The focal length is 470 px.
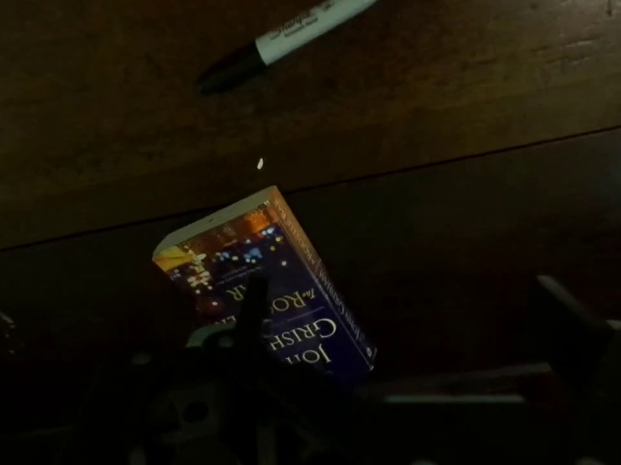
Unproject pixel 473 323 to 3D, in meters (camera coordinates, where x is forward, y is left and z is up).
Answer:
(0.422, -0.146, -0.081)

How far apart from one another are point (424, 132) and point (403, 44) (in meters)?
0.062

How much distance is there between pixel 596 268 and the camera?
38.5 cm

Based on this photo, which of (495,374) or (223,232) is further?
(495,374)

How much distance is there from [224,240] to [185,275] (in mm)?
50

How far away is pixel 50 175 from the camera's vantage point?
376 mm

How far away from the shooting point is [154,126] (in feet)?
1.145

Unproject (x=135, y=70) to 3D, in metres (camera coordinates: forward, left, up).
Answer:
(0.330, 0.121, 0.112)

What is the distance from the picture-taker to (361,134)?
342mm

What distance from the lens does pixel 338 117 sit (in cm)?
33.6

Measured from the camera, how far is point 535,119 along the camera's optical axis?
1.075 feet

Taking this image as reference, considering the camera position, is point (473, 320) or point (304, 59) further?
point (473, 320)

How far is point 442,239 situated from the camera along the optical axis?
1.250 feet

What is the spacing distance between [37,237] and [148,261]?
9.5 centimetres

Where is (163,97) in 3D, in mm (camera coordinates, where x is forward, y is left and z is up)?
(338, 104, 96)

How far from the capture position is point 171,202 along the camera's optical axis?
38.1cm

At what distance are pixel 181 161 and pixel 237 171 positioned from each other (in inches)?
1.68

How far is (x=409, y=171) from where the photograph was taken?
1.159ft

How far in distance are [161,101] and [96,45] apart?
5.4cm

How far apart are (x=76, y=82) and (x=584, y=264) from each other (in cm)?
41.2
